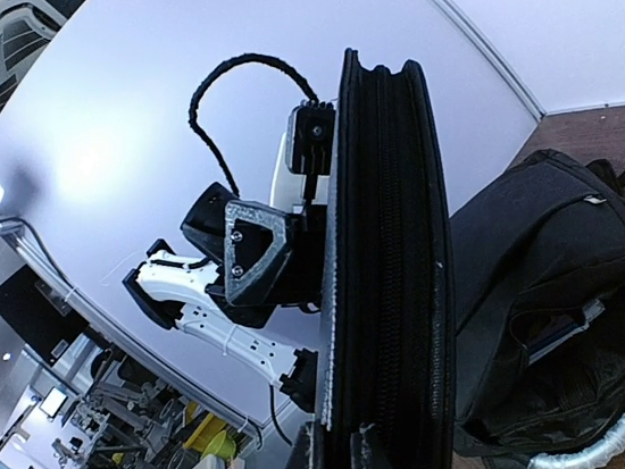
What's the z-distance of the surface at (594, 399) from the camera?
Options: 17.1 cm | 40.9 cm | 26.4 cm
26.4 cm
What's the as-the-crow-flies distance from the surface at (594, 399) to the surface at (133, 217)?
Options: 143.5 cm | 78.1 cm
78.1 cm
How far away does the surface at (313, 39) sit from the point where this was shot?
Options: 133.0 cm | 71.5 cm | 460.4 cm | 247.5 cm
71.5 cm
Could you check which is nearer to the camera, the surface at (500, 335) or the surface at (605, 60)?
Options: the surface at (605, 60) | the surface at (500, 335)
the surface at (500, 335)
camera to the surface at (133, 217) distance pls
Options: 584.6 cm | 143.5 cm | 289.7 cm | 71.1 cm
71.1 cm
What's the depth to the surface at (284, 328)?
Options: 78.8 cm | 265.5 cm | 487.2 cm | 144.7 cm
78.8 cm
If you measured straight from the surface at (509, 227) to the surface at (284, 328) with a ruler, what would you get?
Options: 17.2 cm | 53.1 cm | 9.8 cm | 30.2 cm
53.1 cm
